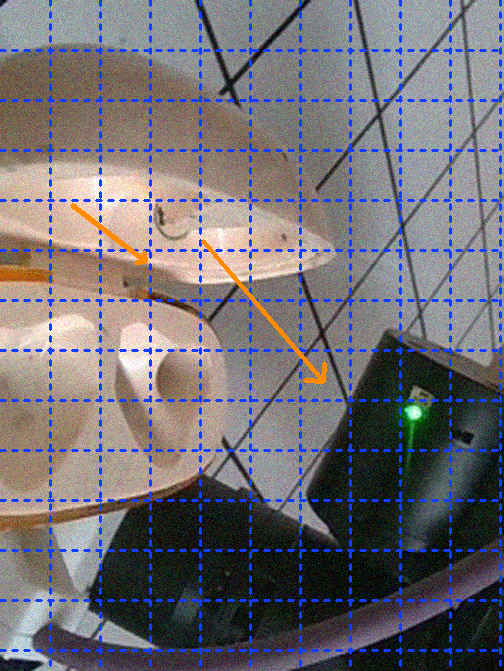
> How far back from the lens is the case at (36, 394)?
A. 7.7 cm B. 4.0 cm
A.
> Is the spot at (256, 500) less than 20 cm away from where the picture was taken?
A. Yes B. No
B.
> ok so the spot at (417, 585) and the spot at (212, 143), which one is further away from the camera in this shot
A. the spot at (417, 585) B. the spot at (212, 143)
A.
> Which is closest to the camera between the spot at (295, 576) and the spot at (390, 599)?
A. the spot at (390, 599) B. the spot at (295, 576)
A.
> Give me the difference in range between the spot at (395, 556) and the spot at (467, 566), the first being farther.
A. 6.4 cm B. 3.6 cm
A.
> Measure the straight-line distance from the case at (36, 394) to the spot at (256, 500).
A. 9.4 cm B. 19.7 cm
B.
